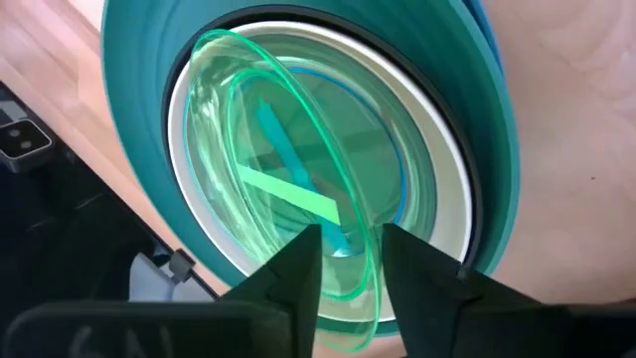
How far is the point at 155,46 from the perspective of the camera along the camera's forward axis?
201 millimetres

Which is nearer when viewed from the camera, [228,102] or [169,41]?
[228,102]

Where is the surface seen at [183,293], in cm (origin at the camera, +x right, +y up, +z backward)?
(-26.6, -22.0, -62.4)

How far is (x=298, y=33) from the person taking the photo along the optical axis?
0.130 m

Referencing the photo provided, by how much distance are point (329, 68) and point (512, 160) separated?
3.20 inches

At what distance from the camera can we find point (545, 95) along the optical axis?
0.432 ft

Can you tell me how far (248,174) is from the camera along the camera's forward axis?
0.605 ft

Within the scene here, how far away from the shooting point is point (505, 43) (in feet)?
0.426

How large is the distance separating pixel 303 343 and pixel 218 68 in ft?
0.448

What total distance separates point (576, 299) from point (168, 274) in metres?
0.656

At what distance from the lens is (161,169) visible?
0.817 feet

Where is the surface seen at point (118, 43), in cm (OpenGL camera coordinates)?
(-12.4, 8.5, -19.7)

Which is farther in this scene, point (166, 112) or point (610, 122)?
point (166, 112)

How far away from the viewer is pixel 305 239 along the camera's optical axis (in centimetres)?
9.1

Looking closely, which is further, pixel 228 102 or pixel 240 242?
pixel 240 242

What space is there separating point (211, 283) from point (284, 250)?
12.53 inches

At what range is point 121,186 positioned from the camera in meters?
0.355

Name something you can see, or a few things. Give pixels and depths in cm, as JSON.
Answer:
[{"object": "translucent green plate", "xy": [278, 170], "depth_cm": 17.5}, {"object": "white plate", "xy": [452, 215], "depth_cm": 13.4}]
